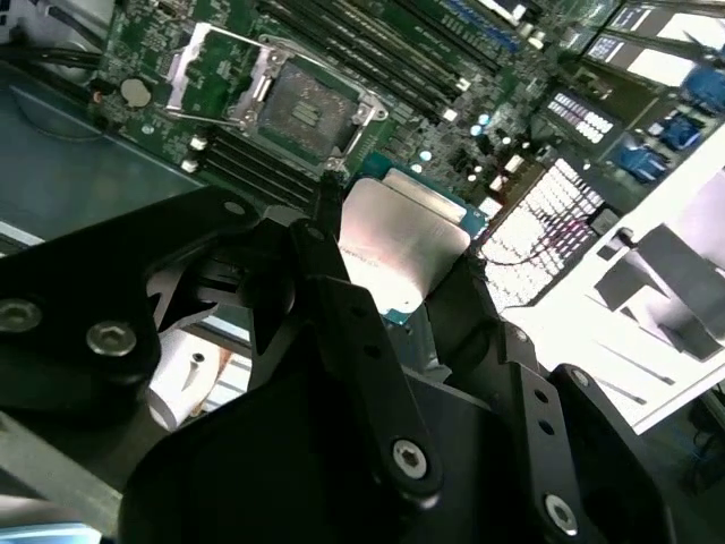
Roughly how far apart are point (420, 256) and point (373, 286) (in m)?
0.019

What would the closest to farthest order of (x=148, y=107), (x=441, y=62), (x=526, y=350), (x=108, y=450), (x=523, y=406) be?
(x=108, y=450) < (x=523, y=406) < (x=526, y=350) < (x=441, y=62) < (x=148, y=107)

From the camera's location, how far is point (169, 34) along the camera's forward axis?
306mm

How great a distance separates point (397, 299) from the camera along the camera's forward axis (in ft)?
0.517

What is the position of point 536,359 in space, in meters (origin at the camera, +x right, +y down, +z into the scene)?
(0.043, 0.022, 0.111)

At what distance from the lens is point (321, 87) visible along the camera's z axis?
32.2 cm

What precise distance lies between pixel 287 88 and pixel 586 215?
0.712 ft

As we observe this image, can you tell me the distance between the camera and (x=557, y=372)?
0.110 m

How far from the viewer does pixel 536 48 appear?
0.247 meters

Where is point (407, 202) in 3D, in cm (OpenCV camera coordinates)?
(1.5, -2.1, 14.1)

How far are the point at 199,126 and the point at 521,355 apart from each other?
0.976 ft

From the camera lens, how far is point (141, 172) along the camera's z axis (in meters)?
0.353

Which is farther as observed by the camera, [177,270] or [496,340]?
[496,340]

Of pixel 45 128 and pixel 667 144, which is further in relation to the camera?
pixel 45 128

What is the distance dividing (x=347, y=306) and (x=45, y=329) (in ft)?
0.155

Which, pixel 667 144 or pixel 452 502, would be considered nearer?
pixel 452 502

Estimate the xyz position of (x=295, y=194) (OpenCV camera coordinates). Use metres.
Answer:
(-0.053, -0.061, 0.367)

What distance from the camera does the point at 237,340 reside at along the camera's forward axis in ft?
0.845

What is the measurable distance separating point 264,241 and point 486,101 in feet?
0.898

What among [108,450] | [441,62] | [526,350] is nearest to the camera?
[108,450]

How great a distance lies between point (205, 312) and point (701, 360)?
499mm

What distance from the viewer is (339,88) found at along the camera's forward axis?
32.2 cm

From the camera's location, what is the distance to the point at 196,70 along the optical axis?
0.318 m
